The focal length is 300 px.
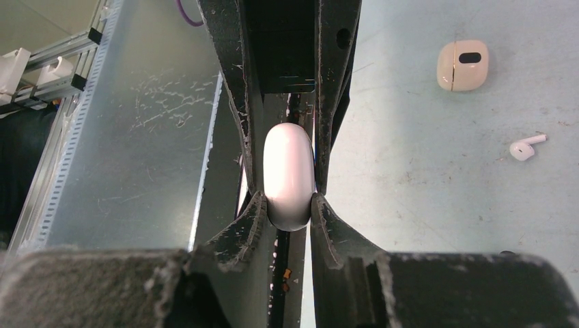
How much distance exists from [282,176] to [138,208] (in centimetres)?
39.1

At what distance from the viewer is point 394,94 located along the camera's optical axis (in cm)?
33.1

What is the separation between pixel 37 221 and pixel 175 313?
70.3cm

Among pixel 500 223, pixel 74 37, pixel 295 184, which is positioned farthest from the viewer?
pixel 74 37

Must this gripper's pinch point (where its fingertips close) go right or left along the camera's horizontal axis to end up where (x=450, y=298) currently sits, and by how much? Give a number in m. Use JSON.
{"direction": "right", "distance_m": 0.018}

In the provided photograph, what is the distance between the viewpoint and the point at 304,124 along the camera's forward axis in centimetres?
37.3

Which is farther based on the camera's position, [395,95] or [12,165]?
[12,165]

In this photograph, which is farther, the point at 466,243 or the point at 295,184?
the point at 466,243

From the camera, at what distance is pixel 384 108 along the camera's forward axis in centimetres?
33.1

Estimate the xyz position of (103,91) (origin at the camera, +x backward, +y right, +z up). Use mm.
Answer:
(-595, -385, 148)

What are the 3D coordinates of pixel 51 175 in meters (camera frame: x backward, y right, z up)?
(-0.583, -0.483, -0.023)

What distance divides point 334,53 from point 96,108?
61.1 centimetres

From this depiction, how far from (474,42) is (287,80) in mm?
217

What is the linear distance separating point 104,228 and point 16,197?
377 millimetres

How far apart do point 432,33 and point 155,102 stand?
43.7 centimetres

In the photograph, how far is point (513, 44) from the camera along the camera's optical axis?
29.3 centimetres

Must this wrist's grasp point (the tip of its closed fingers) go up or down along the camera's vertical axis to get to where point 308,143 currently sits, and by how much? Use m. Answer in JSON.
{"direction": "up", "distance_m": 0.028}

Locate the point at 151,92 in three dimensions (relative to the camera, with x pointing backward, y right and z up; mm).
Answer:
(-522, -250, 128)

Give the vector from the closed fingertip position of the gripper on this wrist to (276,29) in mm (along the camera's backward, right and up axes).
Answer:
(-13, -8, 93)

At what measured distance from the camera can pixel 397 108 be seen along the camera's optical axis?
1.062 ft

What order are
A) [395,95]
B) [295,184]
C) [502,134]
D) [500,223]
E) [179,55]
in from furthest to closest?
1. [179,55]
2. [395,95]
3. [502,134]
4. [500,223]
5. [295,184]

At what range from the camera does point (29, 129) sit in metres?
0.725

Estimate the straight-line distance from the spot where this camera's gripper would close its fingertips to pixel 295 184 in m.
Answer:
0.021

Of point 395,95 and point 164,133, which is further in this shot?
point 164,133

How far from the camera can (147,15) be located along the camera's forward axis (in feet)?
2.038

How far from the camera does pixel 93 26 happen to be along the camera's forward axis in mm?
713

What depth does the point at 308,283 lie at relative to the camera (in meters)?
0.304
